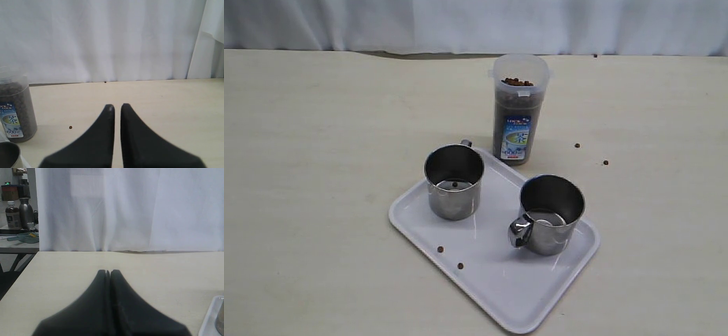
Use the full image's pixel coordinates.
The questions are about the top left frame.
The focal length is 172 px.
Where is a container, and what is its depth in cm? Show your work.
Pixel: (15, 109)
Endpoints: (7, 66), (22, 142)
Apparent span = √((22 - 7)² + (142 - 66)²) = 77 px
Actual span ≈ 18.1 cm
Depth = focal length × actual span / apparent span = 172 × 18.1 / 77 = 40.4 cm
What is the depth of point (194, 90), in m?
0.642
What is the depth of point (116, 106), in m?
0.549
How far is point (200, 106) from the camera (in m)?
0.543
